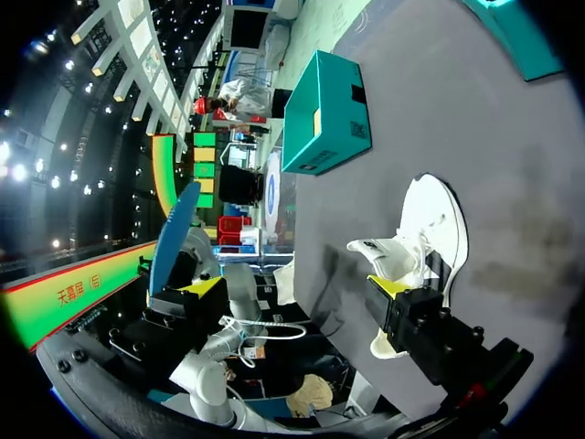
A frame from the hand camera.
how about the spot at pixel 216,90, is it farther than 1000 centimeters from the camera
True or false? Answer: False
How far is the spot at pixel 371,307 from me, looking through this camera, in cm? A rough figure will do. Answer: Approx. 10 centimeters
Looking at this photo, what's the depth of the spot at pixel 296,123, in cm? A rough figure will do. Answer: Approx. 75 centimeters
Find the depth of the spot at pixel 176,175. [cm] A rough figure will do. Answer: Approx. 645 centimeters
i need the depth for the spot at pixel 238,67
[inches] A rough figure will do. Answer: Approx. 230 inches
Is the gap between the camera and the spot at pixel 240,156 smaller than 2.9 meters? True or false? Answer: False
